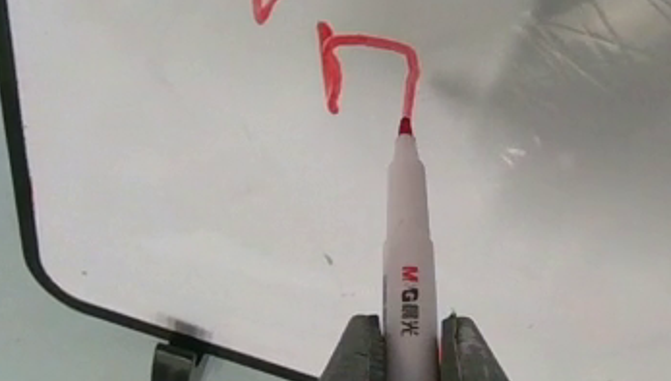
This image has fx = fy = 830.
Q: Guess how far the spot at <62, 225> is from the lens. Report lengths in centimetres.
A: 27.3
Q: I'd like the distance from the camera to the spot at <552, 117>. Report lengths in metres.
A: 0.198
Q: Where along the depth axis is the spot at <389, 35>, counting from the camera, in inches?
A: 7.8
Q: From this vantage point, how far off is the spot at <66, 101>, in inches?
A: 9.5
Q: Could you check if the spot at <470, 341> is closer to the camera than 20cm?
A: Yes
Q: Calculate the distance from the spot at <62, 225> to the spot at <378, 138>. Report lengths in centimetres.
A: 11.4
